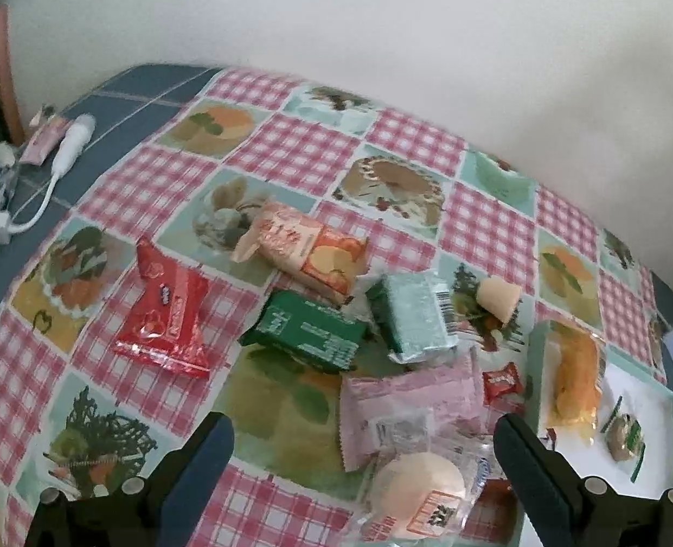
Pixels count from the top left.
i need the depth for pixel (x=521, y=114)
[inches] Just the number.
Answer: 15.5
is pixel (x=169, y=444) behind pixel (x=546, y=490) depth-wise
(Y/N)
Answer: Y
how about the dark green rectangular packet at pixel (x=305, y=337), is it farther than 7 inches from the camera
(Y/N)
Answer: Y
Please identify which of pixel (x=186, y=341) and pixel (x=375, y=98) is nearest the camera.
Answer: pixel (x=186, y=341)
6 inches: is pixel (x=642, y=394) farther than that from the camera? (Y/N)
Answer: Y
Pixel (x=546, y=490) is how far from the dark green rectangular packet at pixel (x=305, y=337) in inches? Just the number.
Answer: 7.0
